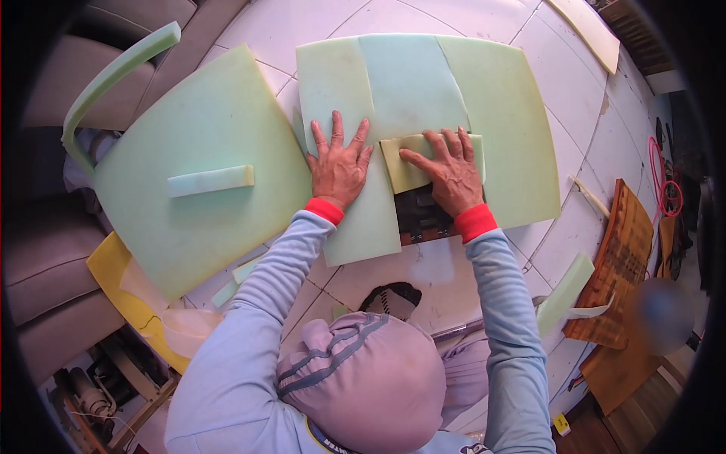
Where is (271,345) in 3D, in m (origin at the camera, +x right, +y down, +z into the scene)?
(-0.114, 0.142, 0.262)

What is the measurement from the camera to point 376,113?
399 mm

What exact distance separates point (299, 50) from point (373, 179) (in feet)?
1.135

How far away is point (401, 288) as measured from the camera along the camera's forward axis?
541 mm

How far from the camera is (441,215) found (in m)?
0.454

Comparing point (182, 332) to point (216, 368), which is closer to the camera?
point (216, 368)

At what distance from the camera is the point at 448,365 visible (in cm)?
44.8

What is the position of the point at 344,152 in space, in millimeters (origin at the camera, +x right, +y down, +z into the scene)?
(-27, -142, 382)

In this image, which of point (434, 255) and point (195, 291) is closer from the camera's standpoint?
point (434, 255)

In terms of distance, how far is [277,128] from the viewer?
49.4 centimetres

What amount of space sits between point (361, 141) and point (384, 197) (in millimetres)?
109

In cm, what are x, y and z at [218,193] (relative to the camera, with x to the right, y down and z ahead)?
(-34.8, -10.1, 49.1)

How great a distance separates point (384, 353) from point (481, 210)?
0.279 metres

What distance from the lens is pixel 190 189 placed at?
0.464 m

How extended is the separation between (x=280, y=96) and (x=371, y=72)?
0.867ft

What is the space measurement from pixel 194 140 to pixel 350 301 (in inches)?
23.79

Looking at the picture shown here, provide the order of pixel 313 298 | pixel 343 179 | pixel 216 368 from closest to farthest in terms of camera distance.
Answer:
pixel 216 368 < pixel 343 179 < pixel 313 298

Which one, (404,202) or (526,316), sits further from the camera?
(404,202)

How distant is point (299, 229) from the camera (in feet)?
1.201

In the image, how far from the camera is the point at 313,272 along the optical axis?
582mm

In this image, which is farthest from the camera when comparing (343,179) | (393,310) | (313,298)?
(313,298)

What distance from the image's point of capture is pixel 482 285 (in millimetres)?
324

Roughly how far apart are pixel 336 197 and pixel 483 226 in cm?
24.4
